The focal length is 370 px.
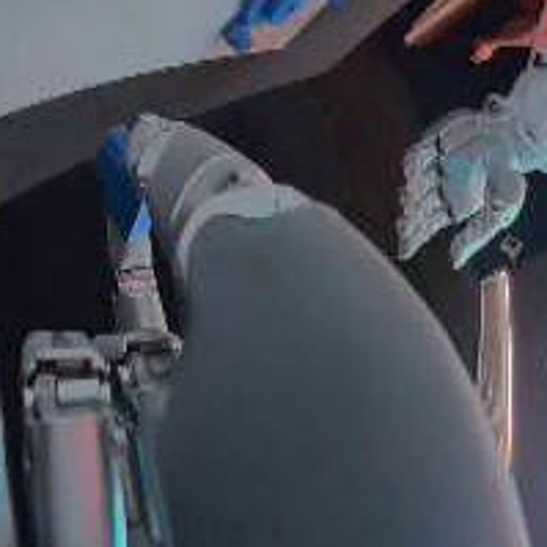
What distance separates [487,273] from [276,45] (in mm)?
2751

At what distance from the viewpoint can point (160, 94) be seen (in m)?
0.30

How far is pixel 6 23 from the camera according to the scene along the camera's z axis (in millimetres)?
103

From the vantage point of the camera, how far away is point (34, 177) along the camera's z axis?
239 millimetres

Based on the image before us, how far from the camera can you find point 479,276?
8.601 feet

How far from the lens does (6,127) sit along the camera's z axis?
167 millimetres

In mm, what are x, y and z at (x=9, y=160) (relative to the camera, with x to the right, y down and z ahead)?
(-167, -61, 195)

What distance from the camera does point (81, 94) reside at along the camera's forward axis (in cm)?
20.5

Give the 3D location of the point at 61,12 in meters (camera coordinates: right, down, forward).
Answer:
(-0.083, -0.088, 0.121)

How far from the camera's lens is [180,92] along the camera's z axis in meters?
0.33

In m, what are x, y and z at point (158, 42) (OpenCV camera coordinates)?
(-0.069, -0.118, 0.209)

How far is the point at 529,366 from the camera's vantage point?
186.3cm

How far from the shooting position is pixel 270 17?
24.7 cm
